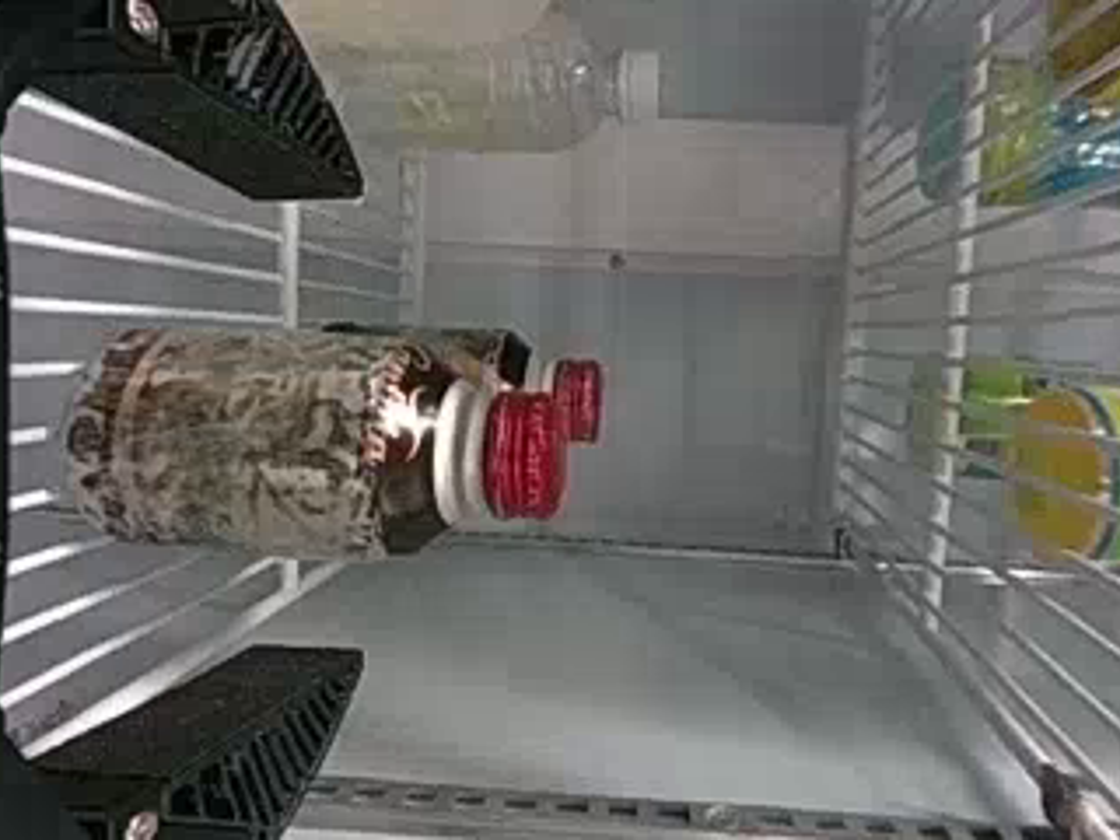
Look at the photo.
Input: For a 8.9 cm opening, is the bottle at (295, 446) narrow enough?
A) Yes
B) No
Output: A) Yes
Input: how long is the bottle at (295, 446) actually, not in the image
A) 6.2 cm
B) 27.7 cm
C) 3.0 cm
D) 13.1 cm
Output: D) 13.1 cm
